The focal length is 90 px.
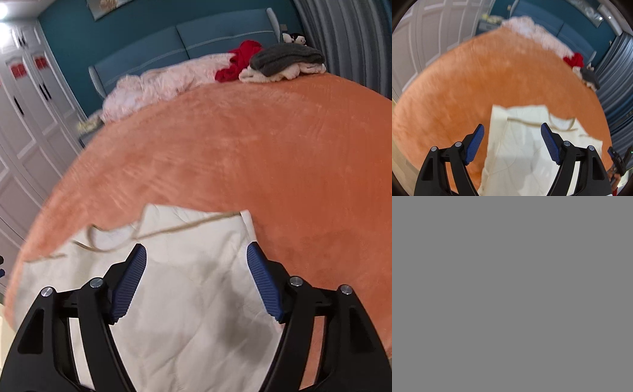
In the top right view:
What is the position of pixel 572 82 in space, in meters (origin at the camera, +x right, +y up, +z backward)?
(0.539, 0.168, -0.723)

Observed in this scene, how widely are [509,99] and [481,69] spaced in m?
0.176

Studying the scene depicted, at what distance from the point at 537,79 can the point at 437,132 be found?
1.614 ft

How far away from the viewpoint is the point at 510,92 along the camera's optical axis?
1.153 ft

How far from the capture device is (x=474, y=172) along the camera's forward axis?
155mm

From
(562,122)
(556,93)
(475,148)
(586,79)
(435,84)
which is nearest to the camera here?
(475,148)

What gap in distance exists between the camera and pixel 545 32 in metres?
1.096

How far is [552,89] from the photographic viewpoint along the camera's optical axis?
0.492 metres

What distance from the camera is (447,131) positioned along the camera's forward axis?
181 millimetres

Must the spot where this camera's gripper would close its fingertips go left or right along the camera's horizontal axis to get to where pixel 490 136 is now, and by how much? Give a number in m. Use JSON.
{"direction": "left", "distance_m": 0.055}

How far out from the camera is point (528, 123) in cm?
26.9

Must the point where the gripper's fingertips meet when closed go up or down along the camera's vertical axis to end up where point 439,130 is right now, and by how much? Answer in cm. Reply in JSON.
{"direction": "down", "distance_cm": 3.8}

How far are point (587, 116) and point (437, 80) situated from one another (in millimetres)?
867

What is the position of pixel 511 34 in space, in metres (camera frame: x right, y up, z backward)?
(-0.020, 0.770, -0.882)

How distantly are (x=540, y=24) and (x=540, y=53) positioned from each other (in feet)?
3.138

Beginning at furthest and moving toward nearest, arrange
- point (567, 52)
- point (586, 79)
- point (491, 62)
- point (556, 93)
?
point (567, 52), point (586, 79), point (556, 93), point (491, 62)

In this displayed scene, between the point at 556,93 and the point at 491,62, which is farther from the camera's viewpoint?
the point at 556,93

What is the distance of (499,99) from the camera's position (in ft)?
1.021

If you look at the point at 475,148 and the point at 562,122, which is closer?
the point at 475,148

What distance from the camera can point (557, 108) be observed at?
1.358ft

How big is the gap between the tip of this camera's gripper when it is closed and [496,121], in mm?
119

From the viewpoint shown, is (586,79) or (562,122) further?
(586,79)

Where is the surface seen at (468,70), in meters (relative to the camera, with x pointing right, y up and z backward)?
(-0.178, 0.124, -0.325)

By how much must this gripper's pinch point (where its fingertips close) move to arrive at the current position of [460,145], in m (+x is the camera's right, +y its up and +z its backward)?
(-0.046, -0.005, 0.064)

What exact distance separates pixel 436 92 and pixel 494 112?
20.0 centimetres

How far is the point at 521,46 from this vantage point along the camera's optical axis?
2.361ft

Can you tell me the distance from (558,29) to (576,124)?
1712 mm
